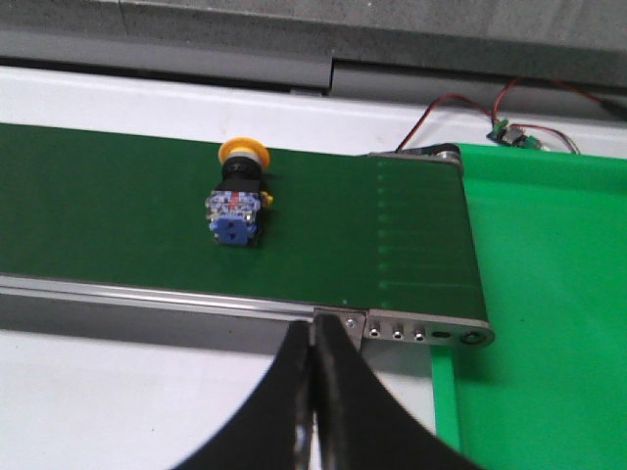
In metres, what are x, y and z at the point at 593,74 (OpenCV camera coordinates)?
(0.279, -0.151, 0.489)

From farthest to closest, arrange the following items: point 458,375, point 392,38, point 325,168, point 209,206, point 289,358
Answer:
point 392,38 → point 325,168 → point 458,375 → point 209,206 → point 289,358

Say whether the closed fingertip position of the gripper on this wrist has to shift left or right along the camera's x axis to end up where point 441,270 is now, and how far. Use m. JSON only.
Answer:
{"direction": "right", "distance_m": 0.082}

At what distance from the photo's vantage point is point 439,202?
14.24 inches

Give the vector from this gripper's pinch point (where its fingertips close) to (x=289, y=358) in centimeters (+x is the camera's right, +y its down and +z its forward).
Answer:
(-0.6, -0.6, -2.6)

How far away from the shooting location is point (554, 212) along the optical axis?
1.460 feet

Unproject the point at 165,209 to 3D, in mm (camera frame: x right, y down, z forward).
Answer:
(-109, -11, 345)

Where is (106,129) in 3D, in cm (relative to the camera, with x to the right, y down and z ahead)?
(-21.6, -9.7, 49.3)

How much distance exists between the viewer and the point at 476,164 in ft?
1.51

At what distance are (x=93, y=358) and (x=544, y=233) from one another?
0.38m

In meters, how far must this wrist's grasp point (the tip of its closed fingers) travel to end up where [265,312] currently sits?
0.19

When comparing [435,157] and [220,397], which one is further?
[435,157]

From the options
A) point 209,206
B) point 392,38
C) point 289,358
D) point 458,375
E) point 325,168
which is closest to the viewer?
point 289,358

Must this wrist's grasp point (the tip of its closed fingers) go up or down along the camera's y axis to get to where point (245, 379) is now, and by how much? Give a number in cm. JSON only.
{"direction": "down", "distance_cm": 7.6}

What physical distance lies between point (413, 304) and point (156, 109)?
14.27 inches

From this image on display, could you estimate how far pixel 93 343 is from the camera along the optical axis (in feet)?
1.14

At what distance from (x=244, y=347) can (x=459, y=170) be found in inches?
8.47

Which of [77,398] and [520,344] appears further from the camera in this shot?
[520,344]

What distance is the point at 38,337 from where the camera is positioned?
0.35 metres

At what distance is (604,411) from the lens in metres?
0.32

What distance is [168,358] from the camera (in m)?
0.34

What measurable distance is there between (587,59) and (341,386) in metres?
0.51

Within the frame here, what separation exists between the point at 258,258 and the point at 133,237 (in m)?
0.09

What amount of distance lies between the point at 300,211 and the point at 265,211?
26mm

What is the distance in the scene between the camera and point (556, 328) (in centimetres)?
36.4

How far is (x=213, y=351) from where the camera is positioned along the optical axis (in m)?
0.35

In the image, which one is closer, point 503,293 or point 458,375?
point 458,375
